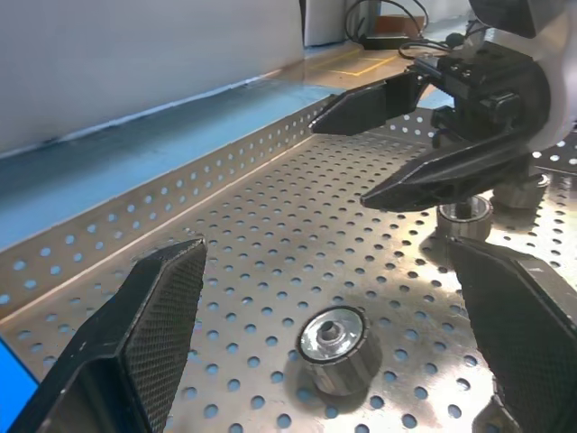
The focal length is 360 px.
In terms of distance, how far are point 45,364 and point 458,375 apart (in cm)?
20.3

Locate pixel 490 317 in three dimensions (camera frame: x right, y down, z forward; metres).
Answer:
(0.047, 0.023, 0.082)

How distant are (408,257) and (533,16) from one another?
5.65 inches

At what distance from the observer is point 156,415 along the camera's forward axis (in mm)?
67

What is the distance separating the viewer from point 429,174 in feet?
0.518

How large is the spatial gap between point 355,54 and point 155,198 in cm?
73.5

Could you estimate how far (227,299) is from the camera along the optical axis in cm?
21.2

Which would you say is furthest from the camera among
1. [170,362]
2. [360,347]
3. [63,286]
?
[63,286]

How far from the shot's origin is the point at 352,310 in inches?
6.59

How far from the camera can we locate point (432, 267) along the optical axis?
0.226 meters

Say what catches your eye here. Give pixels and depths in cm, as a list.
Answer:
- roller (336, 347): 15.3 cm

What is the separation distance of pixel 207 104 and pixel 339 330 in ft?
1.535

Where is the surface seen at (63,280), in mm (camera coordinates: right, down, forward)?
(-145, 39, 227)

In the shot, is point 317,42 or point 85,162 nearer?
point 85,162

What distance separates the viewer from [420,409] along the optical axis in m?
0.152

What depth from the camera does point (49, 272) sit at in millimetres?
219

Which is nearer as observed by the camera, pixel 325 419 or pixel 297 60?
pixel 325 419

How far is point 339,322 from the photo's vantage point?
6.51 inches
